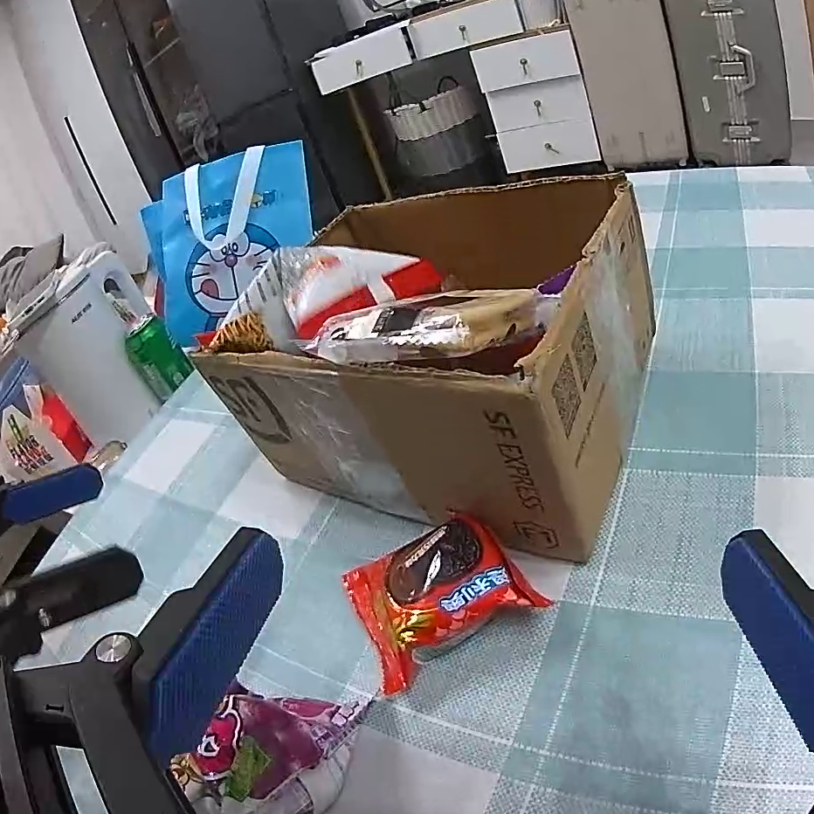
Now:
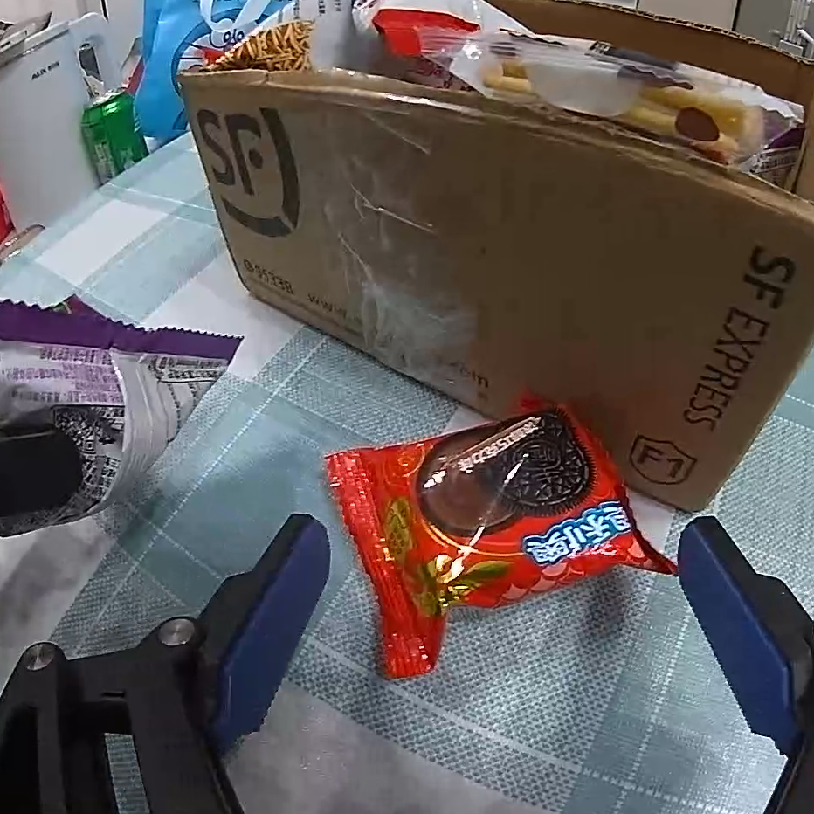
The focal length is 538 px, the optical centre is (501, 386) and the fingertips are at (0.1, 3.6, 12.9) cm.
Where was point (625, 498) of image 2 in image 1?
[508, 563]
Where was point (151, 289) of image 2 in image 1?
[218, 488]
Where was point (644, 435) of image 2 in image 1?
[516, 521]
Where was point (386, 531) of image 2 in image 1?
[377, 613]
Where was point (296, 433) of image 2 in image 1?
[329, 566]
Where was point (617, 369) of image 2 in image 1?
[476, 487]
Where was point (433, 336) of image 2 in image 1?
[388, 489]
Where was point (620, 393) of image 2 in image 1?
[491, 500]
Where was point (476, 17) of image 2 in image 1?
[358, 285]
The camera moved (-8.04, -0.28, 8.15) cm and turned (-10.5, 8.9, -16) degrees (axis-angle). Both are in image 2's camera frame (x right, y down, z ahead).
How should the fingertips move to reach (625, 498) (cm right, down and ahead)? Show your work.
In image 1: (508, 563)
Lens distortion: small
Corrected for the turn = (508, 563) rotated by (10.5, -8.9, 16) degrees = (392, 446)
Parallax in x = 392 - 625 = -233 px
Pixels from centre = 392 - 501 = -109 px
Depth = (focal length * move right - pixels from centre * move ahead) / parallax = (538 * (-8.04) - (-109) * 8.15) / (-233) = (-4325.52 - (-888.35)) / (-233) = -3437.17 / (-233) = 14.8 cm
Right of the camera = (x - centre x) * depth / focal length = (625 - 501) * 14.8 / 538 = 3.4 cm
Down from the camera = (y - centre y) * depth / focal length = (498 - 386) * 14.8 / 538 = 3.1 cm
Offset = (right, down, depth) - fingertips = (3.4, 3.1, 14.8) - (0.1, 3.6, 12.9) = (3.3, -0.5, 1.9) cm
Would closing now pinch that exact spot? no
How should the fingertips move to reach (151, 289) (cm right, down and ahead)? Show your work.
In image 1: (218, 488)
Lens distortion: too large to triangulate
Depth by eye ~ 23.7 cm
Right of the camera ~ -18.5 cm
Down from the camera ~ -5.1 cm
Offset = (right, down, depth) - fingertips = (-18.5, -5.1, 23.7) - (0.1, 3.6, 12.9) = (-18.6, -8.7, 10.8) cm
Would closing now pinch that exact spot? no
